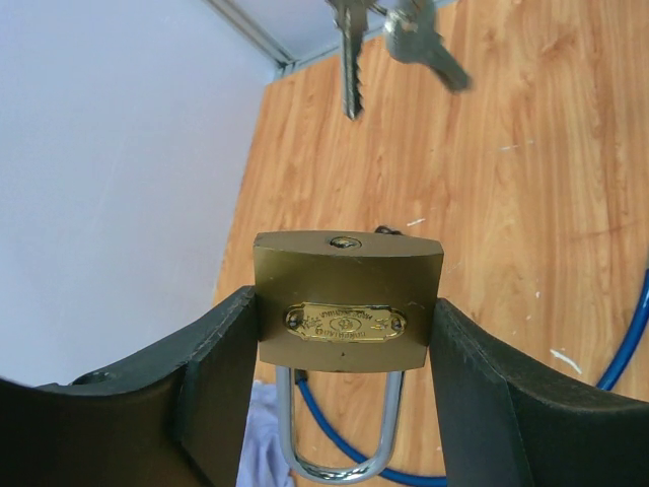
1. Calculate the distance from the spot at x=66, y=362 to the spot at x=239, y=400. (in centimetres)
62.5
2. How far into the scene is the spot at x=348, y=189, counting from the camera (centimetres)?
68.9
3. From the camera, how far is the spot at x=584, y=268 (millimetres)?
426
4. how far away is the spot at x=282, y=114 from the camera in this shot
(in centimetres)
88.4
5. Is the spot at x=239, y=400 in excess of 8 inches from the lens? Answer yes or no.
no
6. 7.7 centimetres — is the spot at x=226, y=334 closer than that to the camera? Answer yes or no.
no
